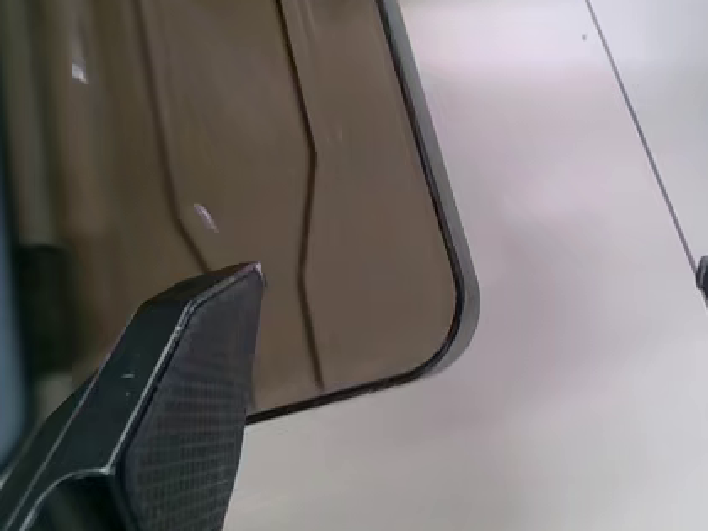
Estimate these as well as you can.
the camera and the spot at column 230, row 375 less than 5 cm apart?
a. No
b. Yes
a
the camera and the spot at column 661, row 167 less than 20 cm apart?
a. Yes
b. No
b
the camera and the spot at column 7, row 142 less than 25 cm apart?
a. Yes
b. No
a
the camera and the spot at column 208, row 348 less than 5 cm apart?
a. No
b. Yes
a
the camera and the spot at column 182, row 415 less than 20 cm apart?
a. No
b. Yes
b
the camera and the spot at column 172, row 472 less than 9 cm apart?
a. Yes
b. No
a
